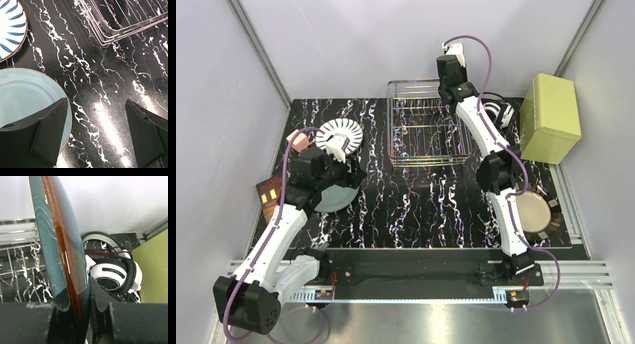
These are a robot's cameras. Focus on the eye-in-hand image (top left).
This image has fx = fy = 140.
The camera is separated from the pale plate near (x=17, y=101) by 29.5 cm.
In the photo, the pale plate near (x=17, y=101) is found to the left of the gripper.
